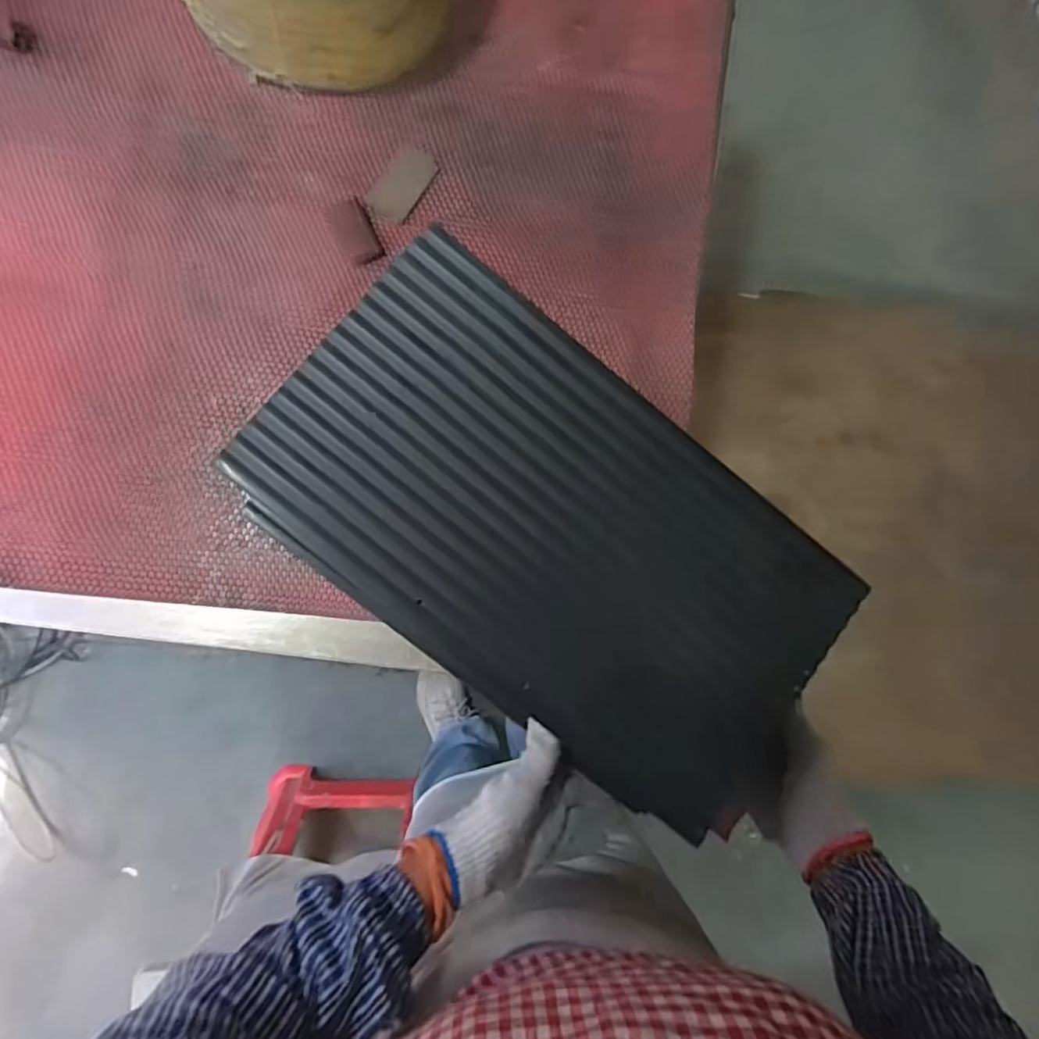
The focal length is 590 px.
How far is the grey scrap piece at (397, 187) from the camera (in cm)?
56.2
